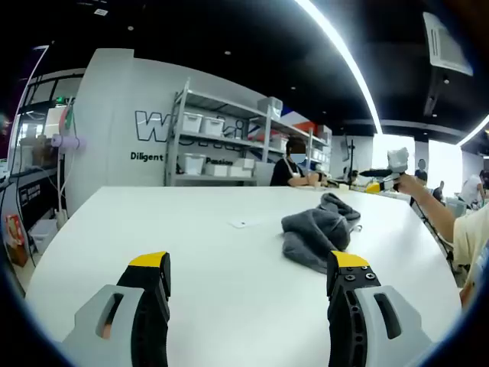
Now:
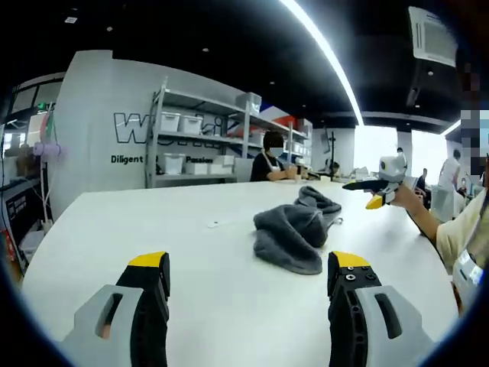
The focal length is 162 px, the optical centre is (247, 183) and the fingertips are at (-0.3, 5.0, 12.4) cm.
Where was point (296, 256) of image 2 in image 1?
[323, 257]
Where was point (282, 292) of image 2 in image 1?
[303, 291]
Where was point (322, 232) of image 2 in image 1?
[345, 237]
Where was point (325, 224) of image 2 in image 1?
[347, 229]
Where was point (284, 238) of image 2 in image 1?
[312, 240]
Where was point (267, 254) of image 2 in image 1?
[297, 255]
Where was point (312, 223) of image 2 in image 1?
[337, 228]
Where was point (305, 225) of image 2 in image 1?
[330, 230]
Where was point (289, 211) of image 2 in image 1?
[316, 215]
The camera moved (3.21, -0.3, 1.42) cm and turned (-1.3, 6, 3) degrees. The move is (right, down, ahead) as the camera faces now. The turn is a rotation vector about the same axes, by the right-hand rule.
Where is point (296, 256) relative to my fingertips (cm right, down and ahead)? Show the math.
Same point in image 1: (323, 257)
Lens distortion: too large to triangulate
Depth ≈ 24.5 cm
Right of the camera ≈ 8.4 cm
Down from the camera ≈ 12.4 cm
From the fingertips = (right, down, depth) - fingertips = (8.4, 12.4, 24.5) - (-0.3, 5.0, 12.4) = (8.7, 7.4, 12.1) cm
Between the fingers? no
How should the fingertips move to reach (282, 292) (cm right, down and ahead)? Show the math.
Same point in image 1: (303, 291)
Lens distortion: too large to triangulate
Depth ≈ 17.6 cm
Right of the camera ≈ 4.6 cm
Down from the camera ≈ 14.5 cm
From the fingertips = (right, down, depth) - fingertips = (4.6, 14.5, 17.6) - (-0.3, 5.0, 12.4) = (4.9, 9.5, 5.2) cm
Between the fingers? no
